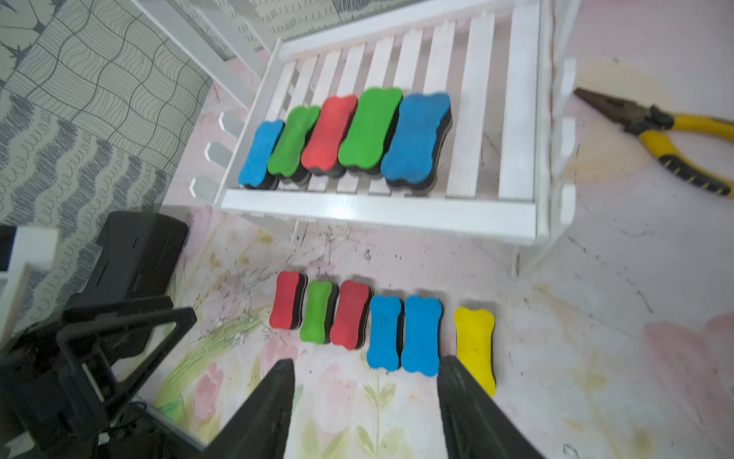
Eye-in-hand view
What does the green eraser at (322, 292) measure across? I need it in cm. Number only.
3.7
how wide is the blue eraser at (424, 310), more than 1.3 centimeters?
yes
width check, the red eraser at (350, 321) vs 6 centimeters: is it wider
no
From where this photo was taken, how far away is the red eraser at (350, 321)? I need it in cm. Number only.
30.0
